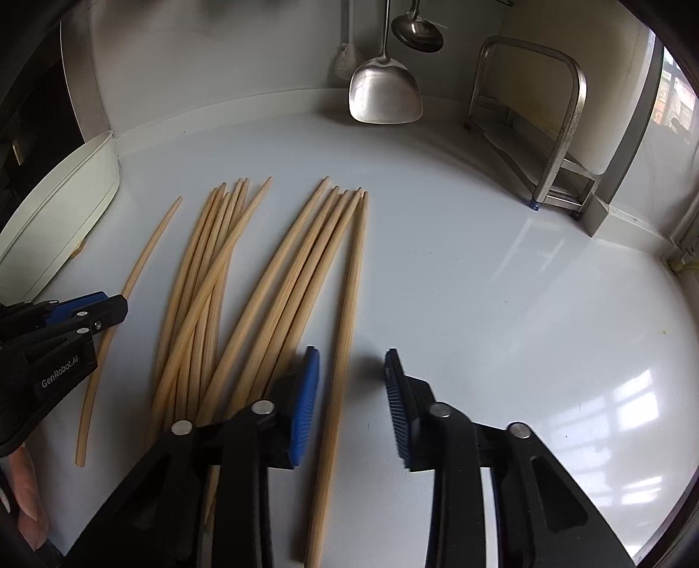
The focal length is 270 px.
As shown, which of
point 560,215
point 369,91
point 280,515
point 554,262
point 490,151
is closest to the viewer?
point 280,515

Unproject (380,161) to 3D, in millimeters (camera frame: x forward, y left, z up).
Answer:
(239, -29, 133)

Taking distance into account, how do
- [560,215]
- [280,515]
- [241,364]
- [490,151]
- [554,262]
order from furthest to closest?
[490,151], [560,215], [554,262], [241,364], [280,515]

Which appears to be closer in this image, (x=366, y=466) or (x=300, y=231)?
(x=366, y=466)

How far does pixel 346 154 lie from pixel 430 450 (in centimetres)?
26.3

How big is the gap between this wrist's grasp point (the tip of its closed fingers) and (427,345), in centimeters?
4.1

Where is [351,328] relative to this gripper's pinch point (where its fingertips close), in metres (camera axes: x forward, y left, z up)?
(0.008, 0.001, 0.021)

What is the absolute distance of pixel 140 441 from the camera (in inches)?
3.70

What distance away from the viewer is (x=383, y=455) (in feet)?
0.338

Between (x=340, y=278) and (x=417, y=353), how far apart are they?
0.061m

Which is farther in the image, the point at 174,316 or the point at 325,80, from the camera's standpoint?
the point at 325,80

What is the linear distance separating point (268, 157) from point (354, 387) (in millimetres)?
242

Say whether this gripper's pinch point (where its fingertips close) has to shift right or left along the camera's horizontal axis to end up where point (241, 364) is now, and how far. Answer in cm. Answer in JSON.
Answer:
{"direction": "left", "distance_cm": 5.5}

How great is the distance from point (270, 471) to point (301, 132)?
33.9 cm

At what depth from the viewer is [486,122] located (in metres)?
0.300

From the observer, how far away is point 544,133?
0.770 ft

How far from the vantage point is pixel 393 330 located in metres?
0.138

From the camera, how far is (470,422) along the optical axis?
2.75 inches

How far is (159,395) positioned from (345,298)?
0.371 feet

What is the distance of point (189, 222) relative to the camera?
186 millimetres

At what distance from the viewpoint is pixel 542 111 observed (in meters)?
0.186

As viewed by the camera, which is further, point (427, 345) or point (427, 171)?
point (427, 171)

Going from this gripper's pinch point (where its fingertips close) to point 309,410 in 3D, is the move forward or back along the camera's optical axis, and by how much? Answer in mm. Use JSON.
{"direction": "back", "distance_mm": 36}

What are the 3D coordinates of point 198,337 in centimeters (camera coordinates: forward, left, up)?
(12.5, 8.1, -2.1)

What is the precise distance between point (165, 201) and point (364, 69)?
27.3cm

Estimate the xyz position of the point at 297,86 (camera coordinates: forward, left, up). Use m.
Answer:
(0.311, 0.081, 0.322)

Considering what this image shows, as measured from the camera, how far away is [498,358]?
0.129 meters
